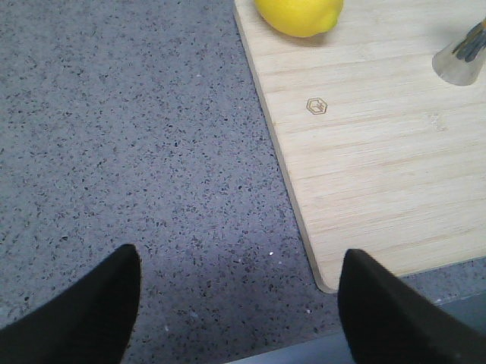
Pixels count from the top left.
sideways move needed to align with the lemon at (298, 18) in mm? -> right: 46
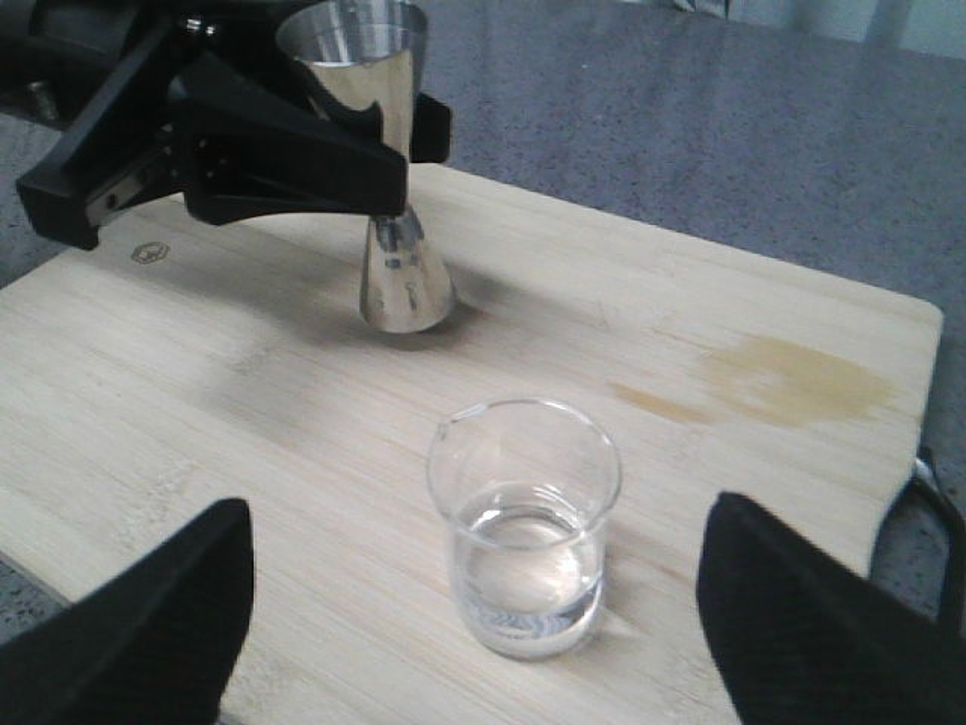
sideways move needed to align with the jigger at (411, 280) in mm? -> left: 28
